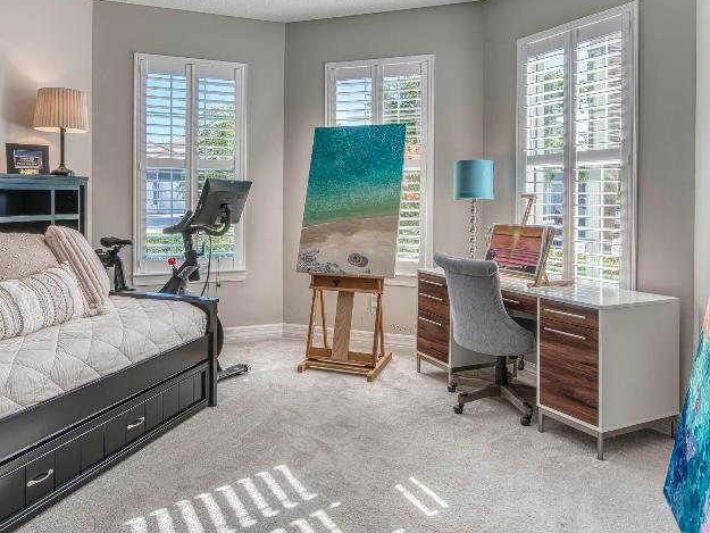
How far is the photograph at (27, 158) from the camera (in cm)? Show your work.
Endpoints: (6, 158), (49, 158)
Real size ≈ 27.6 cm
Apparent size = 49 − 6 = 43 px
Focal length ≈ 540 px
Distance from the camera = focal length × real size ÷ apparent size = 540 × 27.6 ÷ 43 = 346.6 cm
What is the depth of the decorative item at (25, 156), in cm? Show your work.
Endpoints: (5, 159), (49, 159)
Real size ≈ 27.8 cm
Apparent size = 49 − 5 = 44 px
Distance from the camera = focal length × real size ÷ apparent size = 540 × 27.8 ÷ 44 = 341.2 cm
